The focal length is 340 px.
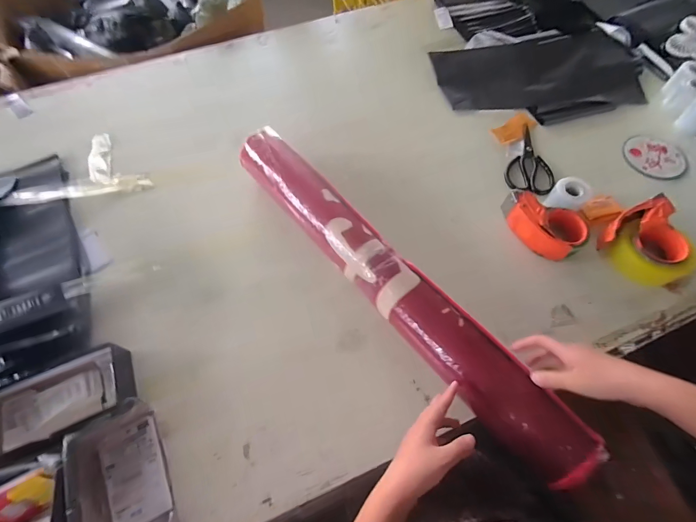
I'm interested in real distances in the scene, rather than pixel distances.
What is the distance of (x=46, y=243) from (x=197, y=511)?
59.5cm

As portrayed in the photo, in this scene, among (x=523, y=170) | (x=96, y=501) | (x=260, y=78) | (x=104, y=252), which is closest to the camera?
(x=96, y=501)

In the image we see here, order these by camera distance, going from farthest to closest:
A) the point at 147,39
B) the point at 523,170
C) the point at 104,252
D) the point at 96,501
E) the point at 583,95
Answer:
the point at 147,39, the point at 583,95, the point at 523,170, the point at 104,252, the point at 96,501

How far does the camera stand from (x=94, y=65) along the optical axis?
104.9 cm

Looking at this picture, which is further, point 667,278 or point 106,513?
point 667,278

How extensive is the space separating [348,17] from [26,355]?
122.8 cm

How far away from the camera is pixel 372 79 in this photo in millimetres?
972

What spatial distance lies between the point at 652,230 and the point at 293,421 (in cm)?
75.4

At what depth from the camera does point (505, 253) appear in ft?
2.253

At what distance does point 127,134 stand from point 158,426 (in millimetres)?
706

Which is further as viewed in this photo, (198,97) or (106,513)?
(198,97)

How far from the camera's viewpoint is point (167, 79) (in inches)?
38.29

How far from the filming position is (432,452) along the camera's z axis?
0.392 meters

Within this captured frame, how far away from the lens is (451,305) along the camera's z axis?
0.535 metres

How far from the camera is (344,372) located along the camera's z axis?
57.7 centimetres

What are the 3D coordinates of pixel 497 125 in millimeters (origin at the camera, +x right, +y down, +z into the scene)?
(373, -339, 847)

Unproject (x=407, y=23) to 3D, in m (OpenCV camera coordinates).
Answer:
(0.184, -0.736, 1.051)

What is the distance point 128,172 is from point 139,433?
577mm

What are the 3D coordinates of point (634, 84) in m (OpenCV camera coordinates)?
(0.785, -0.483, 0.931)

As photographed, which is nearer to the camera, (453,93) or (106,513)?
(106,513)

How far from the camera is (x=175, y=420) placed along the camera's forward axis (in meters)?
0.554

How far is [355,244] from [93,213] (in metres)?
0.594

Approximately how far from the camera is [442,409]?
433mm
